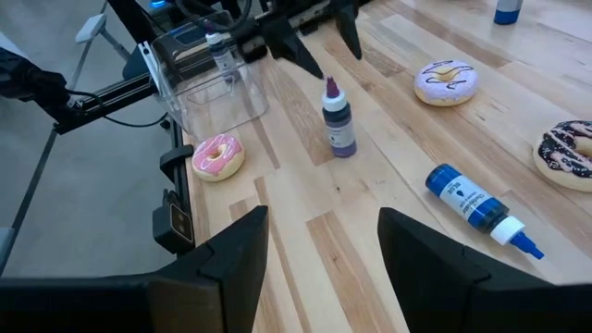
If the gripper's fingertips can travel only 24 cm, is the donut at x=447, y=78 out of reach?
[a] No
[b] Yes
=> b
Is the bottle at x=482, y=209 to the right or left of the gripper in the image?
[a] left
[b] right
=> b
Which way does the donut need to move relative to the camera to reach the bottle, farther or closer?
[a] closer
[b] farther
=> a
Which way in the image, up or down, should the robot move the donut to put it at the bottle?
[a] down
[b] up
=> a
